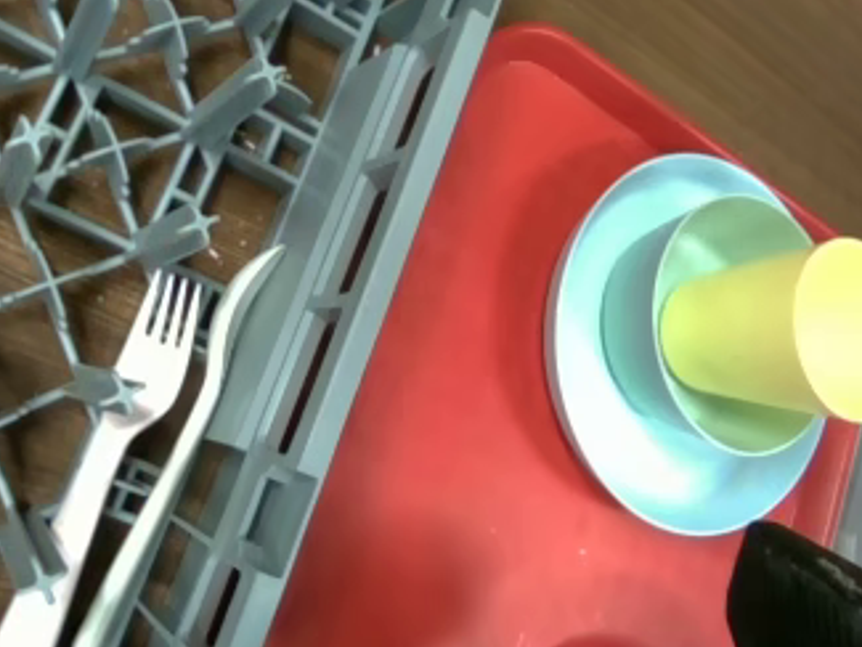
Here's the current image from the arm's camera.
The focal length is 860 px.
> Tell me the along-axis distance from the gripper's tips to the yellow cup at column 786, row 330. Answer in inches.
About 9.1 in, forward only.
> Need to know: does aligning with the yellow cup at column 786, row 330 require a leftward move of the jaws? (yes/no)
no
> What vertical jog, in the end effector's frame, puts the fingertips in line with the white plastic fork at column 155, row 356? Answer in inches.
Shift 3.6 in down.
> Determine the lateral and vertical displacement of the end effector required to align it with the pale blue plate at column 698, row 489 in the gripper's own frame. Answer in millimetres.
It's 187 mm right and 216 mm down.
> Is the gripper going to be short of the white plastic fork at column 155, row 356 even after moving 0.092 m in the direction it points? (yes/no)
yes
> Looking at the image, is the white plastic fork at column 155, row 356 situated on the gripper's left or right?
Hmm, left.
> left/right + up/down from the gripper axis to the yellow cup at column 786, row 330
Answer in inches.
You'd move 7.4 in right and 4.2 in down.
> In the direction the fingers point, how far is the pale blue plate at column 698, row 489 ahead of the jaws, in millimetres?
262 mm forward.
